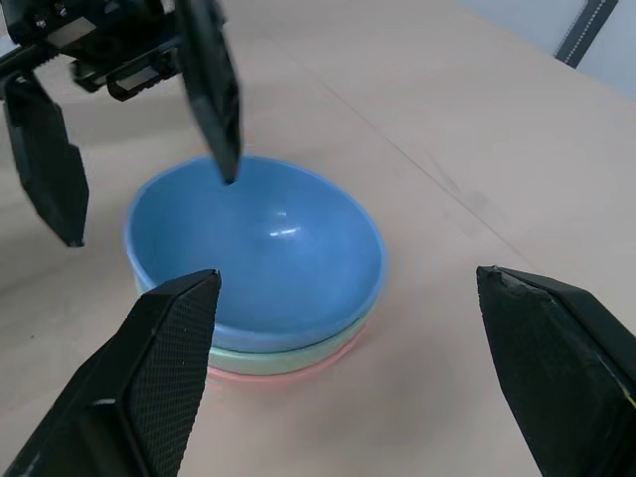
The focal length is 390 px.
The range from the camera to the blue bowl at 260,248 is 0.261 m.
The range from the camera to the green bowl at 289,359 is 0.186 m.
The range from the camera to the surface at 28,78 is 0.149 m.
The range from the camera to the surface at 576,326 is 0.066 m.
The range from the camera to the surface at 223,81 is 0.142 m.
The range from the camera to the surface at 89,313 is 0.242 m.
